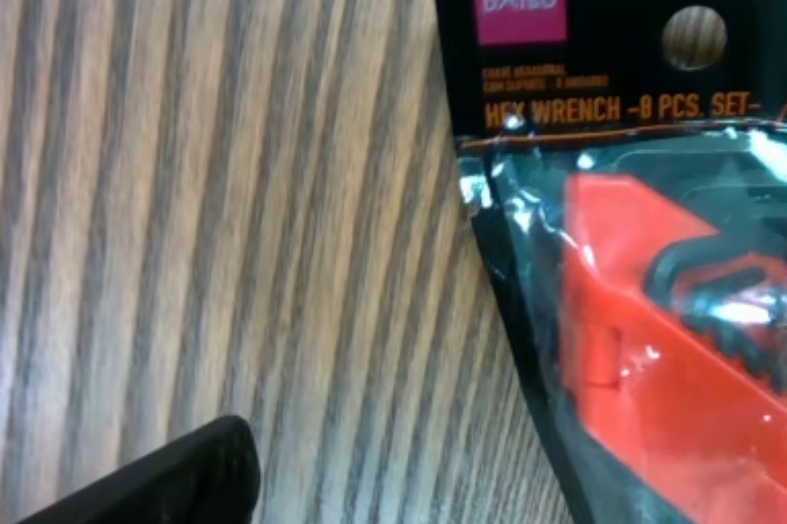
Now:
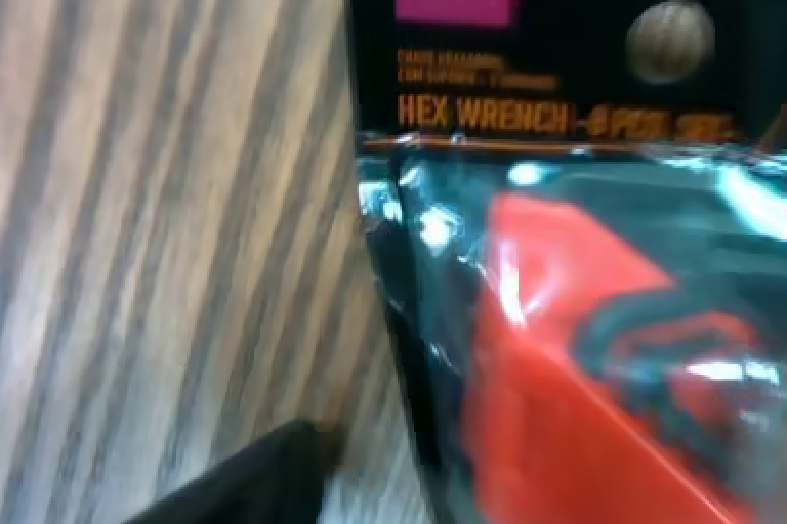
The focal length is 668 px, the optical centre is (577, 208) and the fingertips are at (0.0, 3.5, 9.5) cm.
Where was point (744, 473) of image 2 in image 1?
out of view
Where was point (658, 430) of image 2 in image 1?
[721, 344]
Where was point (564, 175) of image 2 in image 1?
[622, 153]
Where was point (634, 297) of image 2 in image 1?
[687, 246]
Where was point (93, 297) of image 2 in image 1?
[263, 291]
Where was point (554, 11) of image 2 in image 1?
[601, 23]
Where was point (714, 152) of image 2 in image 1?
[744, 121]
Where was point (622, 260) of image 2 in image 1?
[674, 217]
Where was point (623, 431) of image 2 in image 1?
[693, 347]
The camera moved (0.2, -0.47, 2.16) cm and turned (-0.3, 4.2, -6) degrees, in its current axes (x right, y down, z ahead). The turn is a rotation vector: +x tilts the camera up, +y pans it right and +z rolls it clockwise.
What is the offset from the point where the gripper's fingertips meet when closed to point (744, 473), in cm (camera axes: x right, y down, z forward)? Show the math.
In image 1: out of view, so can't triangulate
Depth: about 8.0 cm
Right of the camera = (x - centre x) * depth / focal length = (744 - 577) * 8.0 / 668 = 2.0 cm
Down from the camera = (y - centre y) * depth / focal length = (473 - 208) * 8.0 / 668 = 3.2 cm
Offset = (right, down, depth) - fingertips = (2.0, 3.2, 8.0) - (0.0, 3.5, 9.5) = (2.0, -0.3, -1.5) cm
If I closed now, would that point be between the fingertips? maybe
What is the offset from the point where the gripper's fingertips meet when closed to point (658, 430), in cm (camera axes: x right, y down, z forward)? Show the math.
In image 1: (721, 344)
Lens distortion: small
With the camera's turn undone = (721, 344) rotated by (0.3, -4.2, 6) degrees = (656, 350)
Parallax in y = 350 - 430 = -80 px
Pixels from centre = 350 - 208 = 142 px
Depth = (focal length * move down - pixels from centre * move ahead) / parallax = (668 * (-0.47) - 142 * 2.16) / (-80) = (-313.96 - 306.72) / (-80) = -620.68 / (-80) = 7.8 cm
Right of the camera = (x - centre x) * depth / focal length = (658 - 577) * 7.8 / 668 = 0.9 cm
Down from the camera = (y - centre y) * depth / focal length = (430 - 208) * 7.8 / 668 = 2.6 cm
Offset = (right, down, depth) - fingertips = (0.9, 2.6, 7.8) - (0.0, 3.5, 9.5) = (0.9, -0.9, -1.7) cm
If I closed now, would that point be between the fingertips? maybe
